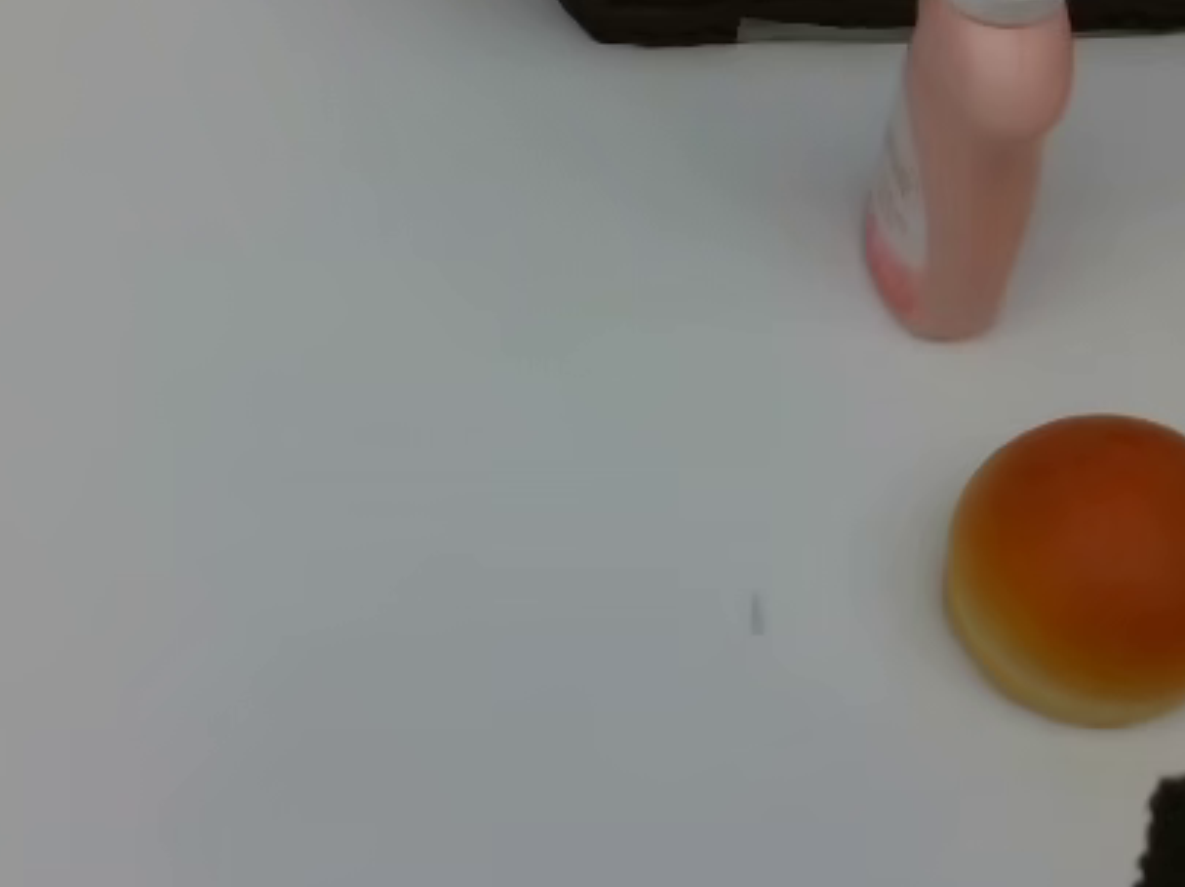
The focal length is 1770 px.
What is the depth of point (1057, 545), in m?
0.387
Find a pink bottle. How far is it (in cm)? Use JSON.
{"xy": [990, 51], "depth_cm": 40.5}
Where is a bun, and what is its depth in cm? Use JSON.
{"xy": [1107, 575], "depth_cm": 38.2}
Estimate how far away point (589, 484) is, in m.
0.454
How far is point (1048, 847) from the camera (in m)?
0.397
